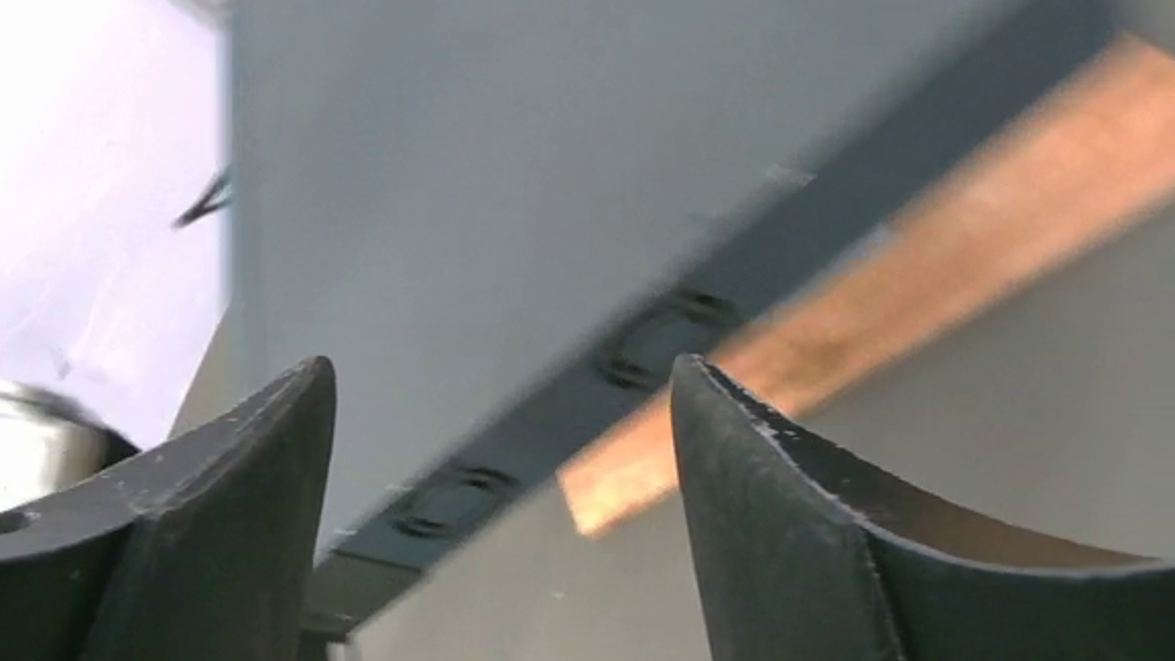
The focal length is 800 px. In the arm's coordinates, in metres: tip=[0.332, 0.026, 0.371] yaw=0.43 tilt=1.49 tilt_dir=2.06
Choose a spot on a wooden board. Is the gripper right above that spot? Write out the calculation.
Wooden board: at (1078, 171)
Going straight down, the gripper lands at: (621, 444)
Gap right in the picture ≈ 0.139 m
Gap up in the picture ≈ 0.221 m
Picture right, in the arm's axes = (cos(yaw), sin(yaw)) = (cos(0.43), sin(0.43)) = (0.909, 0.417)
Picture up, in the arm's axes = (-sin(yaw), cos(yaw)) = (-0.417, 0.909)
Move = gap right × picture right + gap up × picture up = 0.139 × (0.909, 0.417) + 0.221 × (-0.417, 0.909) = (0.034, 0.259) m
Goal = tip + move = (0.332, 0.026) + (0.034, 0.259) = (0.366, 0.285) m
Length of the move = √(0.034² + 0.259²) = 0.261 m
Lined up (within 0.02 m)? 0.261 ≥ 0.02, so no
